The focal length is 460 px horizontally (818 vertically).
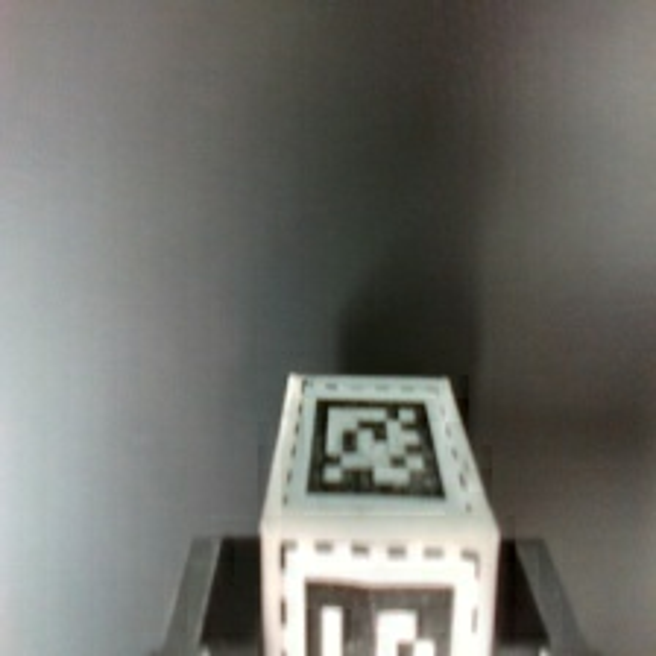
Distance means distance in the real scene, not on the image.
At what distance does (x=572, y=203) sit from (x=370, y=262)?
4.2 cm

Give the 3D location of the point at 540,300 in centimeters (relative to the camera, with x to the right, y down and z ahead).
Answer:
(4.5, -0.3, 10.1)

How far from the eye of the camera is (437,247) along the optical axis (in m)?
0.10

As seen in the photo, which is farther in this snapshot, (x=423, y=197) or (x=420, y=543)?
(x=423, y=197)

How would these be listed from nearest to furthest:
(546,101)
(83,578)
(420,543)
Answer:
(420,543), (546,101), (83,578)

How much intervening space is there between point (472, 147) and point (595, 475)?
0.171 ft

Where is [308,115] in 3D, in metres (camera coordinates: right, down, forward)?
(-0.005, -0.025, 0.098)

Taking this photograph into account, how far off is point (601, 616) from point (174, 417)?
0.11 meters

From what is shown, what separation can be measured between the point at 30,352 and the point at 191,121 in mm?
51

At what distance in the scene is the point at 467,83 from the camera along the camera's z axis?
9.5 centimetres

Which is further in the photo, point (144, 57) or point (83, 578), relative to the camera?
point (83, 578)

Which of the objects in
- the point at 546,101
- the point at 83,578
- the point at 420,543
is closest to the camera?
the point at 420,543

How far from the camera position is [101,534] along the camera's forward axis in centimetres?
11.5

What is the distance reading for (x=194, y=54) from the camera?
9.7cm

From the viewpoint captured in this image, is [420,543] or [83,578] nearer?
[420,543]

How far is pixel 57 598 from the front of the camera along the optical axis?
12.0 centimetres

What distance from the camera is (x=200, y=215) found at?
102 millimetres

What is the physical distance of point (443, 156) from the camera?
97 mm

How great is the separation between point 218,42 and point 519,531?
0.09 m

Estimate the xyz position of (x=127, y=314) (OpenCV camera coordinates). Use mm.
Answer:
(-47, -1, 107)

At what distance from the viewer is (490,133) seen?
0.315 ft

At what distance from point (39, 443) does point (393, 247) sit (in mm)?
89

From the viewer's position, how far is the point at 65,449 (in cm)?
11.3
